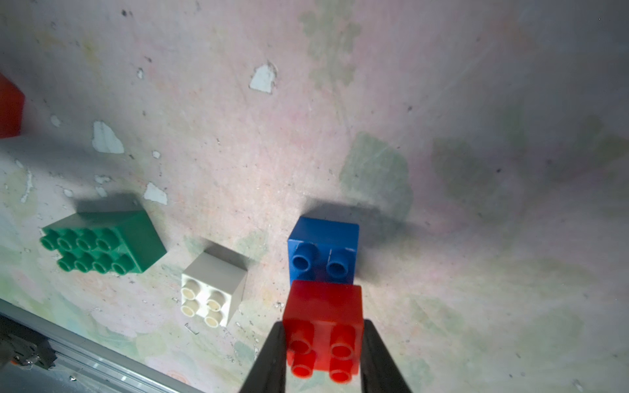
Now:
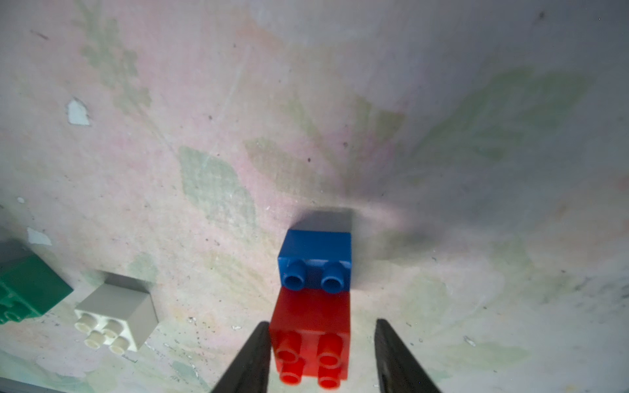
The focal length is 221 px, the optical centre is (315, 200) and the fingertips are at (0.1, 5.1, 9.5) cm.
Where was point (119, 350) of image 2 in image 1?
[214, 322]
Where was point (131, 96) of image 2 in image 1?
[332, 71]
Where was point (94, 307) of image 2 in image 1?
[200, 275]
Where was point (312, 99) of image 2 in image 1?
[536, 109]
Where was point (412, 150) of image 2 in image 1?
[622, 182]
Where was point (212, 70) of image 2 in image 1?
[439, 60]
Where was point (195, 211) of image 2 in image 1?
[341, 199]
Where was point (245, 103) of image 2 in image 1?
[458, 100]
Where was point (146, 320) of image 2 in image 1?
[238, 297]
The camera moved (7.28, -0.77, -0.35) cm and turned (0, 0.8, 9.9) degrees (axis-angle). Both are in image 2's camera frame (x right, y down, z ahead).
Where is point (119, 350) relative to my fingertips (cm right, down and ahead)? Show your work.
In image 1: (214, 322)
Lens distortion: small
With the camera's turn undone = (214, 322) rotated by (0, -0.8, -9.9) degrees = (233, 339)
Parallax in x = 233 - 119 = 114 px
Pixels from centre = 233 - 315 = -82 px
Depth = (focal length * move right - pixels from centre * move ahead) / parallax = (221 * 7.28 - (-82) * (-0.35)) / 114 = (1608.88 - 28.7) / 114 = 1580.18 / 114 = 13.9 cm
Right of the camera ~ -12.4 cm
Down from the camera ~ 8.8 cm
Offset = (right, down, depth) - fingertips = (-12.4, 8.8, 13.9) - (0.1, 5.1, 9.5) = (-12.5, 3.7, 4.4) cm
Between the fingers? no
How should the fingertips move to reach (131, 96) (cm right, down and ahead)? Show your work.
In image 1: (332, 71)
Lens distortion: small
With the camera's turn undone = (332, 71) rotated by (0, -0.8, -9.9) degrees = (306, 70)
Parallax in x = 306 - 131 = 175 px
Pixels from centre = 306 - 315 = -9 px
Depth = (focal length * move right - pixels from centre * move ahead) / parallax = (221 * 7.28 - (-9) * (-0.35)) / 175 = (1608.88 - 3.15) / 175 = 1605.73 / 175 = 9.2 cm
Right of the camera ~ -7.7 cm
Down from the camera ~ -4.1 cm
Offset = (right, down, depth) - fingertips = (-7.7, -4.1, 9.2) - (0.1, 5.1, 9.5) = (-7.8, -9.2, -0.3) cm
Between the fingers? no
